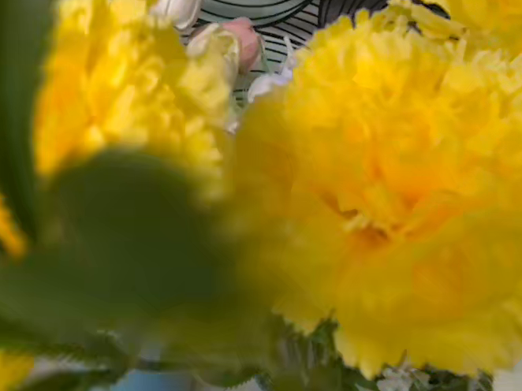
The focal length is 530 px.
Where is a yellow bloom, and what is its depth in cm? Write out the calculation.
Position in the image: (424, 182)
Edges: (372, 16), (484, 371)
Size in the image = √((484 − 372)² + (371 − 16)²) = 372 px
True size ≈ 7.0 cm
Depth = focal length × true size ÷ size in the image = 530 × 7.0 ÷ 372 = 10.0 cm
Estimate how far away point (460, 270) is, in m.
0.088
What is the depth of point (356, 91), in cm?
10.4
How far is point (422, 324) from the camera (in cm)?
8.8
